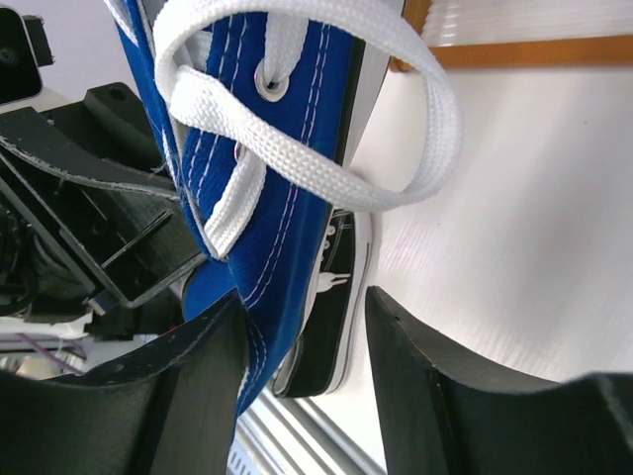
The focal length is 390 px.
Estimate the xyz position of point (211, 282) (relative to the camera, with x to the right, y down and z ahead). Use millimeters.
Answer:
(-44, 18, 164)

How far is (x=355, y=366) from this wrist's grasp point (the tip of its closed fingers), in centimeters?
29.4

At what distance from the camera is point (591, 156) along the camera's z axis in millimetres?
304

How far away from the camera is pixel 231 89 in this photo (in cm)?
8.2

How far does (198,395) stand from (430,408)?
48mm

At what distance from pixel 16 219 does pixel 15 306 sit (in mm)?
81

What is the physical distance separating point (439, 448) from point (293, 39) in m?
0.084

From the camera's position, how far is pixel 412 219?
39.8cm

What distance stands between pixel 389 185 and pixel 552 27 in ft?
0.657

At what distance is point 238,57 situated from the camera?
3.16 inches

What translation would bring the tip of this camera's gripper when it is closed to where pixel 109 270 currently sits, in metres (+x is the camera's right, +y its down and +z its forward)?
(-0.090, -0.007, 0.025)

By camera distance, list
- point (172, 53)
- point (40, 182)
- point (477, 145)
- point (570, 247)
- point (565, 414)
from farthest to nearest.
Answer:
point (477, 145) > point (570, 247) > point (40, 182) > point (172, 53) > point (565, 414)

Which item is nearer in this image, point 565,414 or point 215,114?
point 565,414

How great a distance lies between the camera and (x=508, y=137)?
13.70 inches

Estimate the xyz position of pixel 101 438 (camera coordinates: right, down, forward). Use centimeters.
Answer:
(-2.8, 2.6, 5.1)

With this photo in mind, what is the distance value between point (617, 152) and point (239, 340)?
1.058ft

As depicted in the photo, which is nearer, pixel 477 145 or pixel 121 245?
pixel 121 245

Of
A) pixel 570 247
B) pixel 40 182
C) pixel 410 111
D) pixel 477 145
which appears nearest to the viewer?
pixel 40 182

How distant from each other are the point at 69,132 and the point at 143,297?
0.089 meters

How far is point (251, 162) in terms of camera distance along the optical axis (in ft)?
0.287

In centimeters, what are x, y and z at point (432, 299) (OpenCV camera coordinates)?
(11.2, 5.6, 37.2)

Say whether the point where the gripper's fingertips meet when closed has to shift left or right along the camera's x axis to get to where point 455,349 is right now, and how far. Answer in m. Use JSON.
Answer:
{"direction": "right", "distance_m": 0.035}

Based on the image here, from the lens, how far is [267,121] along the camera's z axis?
9.0 cm

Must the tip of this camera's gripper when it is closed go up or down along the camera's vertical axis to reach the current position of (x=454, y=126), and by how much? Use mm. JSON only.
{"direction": "up", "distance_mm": 49}

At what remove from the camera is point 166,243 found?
0.170 metres

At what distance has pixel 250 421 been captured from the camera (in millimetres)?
503

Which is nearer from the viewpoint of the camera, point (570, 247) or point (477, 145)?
point (570, 247)
